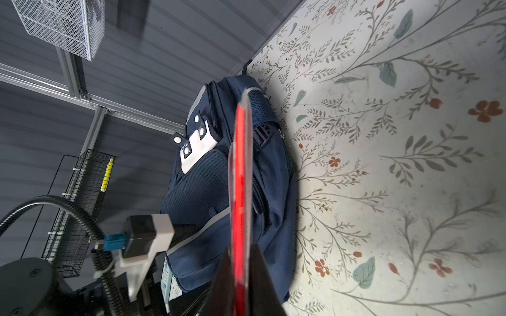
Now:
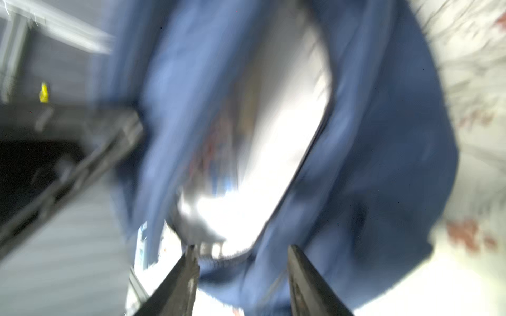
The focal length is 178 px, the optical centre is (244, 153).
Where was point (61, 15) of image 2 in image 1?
[124, 104]
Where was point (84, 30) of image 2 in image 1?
[137, 111]
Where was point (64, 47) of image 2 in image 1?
[123, 123]
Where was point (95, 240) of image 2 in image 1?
hidden
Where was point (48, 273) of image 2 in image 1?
hidden
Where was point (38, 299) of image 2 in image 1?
out of view
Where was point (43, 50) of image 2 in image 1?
[111, 128]
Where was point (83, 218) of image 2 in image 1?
hidden
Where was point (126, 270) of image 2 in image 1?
hidden
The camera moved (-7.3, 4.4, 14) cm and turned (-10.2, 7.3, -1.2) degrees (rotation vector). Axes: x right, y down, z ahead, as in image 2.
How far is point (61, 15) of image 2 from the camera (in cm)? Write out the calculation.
Match in image 1: (124, 104)
Lens distortion: small, but non-square pixels can throw off triangulation
Estimated depth ~ 54.9 cm
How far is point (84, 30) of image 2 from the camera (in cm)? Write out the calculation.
Match in image 1: (137, 111)
Lens distortion: small, but non-square pixels can throw off triangulation
Estimated depth ~ 59.8 cm
